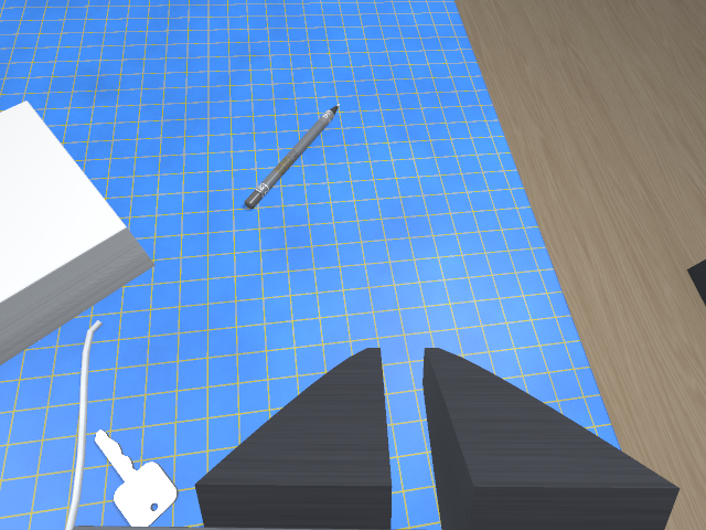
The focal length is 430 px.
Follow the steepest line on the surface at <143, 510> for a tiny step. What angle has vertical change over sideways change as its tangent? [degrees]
0
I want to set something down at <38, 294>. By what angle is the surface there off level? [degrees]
90
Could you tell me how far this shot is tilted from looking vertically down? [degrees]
26
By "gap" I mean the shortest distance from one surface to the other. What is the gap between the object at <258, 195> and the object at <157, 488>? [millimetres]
167
